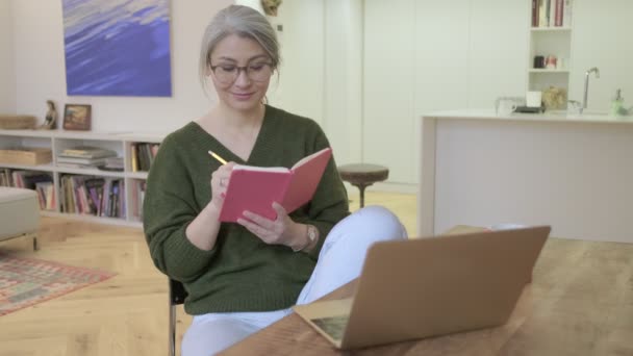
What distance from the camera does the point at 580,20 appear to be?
5.25 metres

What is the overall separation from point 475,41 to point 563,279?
4.79 meters

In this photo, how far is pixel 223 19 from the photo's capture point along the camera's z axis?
4.69 feet

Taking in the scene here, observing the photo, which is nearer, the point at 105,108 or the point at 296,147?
the point at 296,147

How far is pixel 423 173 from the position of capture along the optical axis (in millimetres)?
3686

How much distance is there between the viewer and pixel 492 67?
557 centimetres

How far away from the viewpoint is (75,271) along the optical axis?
11.3ft

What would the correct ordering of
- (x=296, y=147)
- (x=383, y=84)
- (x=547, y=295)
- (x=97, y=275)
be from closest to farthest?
(x=547, y=295)
(x=296, y=147)
(x=97, y=275)
(x=383, y=84)

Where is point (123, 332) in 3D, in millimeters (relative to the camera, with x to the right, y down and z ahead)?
(-773, 619, 2590)

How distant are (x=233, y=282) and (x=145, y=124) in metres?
3.70

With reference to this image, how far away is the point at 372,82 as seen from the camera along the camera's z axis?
6.02m

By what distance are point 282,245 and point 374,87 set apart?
4.72 m

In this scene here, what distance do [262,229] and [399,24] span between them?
4.82 meters

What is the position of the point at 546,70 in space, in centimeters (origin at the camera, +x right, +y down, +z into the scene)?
(192, -90, 540)

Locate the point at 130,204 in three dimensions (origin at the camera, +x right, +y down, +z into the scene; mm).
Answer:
(-1312, 187, 4566)

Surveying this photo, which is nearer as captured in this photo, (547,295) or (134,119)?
(547,295)

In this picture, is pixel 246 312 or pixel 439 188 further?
pixel 439 188

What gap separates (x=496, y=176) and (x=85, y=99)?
3248mm

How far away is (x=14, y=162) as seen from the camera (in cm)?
501

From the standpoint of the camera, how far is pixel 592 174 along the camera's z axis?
11.2ft

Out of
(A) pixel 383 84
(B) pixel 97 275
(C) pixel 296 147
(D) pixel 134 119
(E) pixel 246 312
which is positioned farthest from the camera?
(A) pixel 383 84

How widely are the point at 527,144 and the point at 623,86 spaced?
7.26 feet

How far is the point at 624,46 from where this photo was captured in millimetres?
5168
